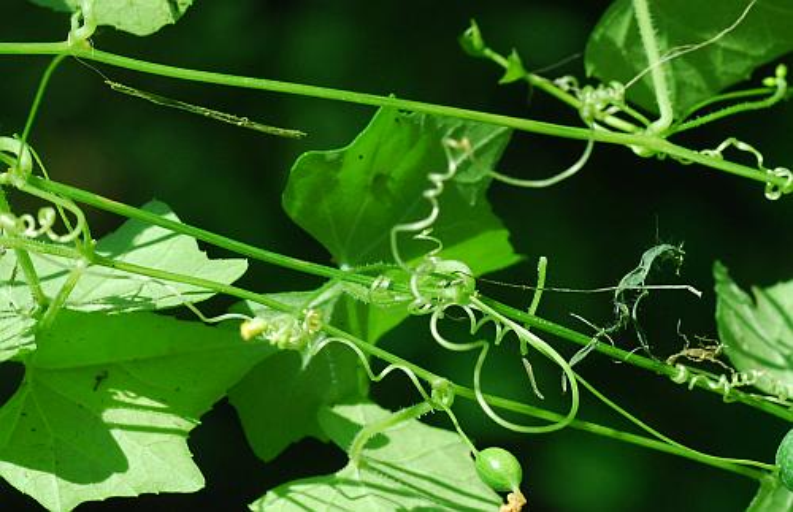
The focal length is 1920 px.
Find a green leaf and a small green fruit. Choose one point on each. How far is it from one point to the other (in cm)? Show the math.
Green leaf: pixel (397, 189), depth ≈ 43.3 cm
Small green fruit: pixel (498, 469), depth ≈ 39.7 cm
Gap in the image plane ≈ 6.3 cm
Depth gap = 43.3 − 39.7 = 3.6 cm
Distance = √(gap in the image plane² + depth gap²) = √(6.3² + 3.6²) = 7.3 cm
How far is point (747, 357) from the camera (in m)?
0.468
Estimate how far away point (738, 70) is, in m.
0.479
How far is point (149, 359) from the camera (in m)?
0.416
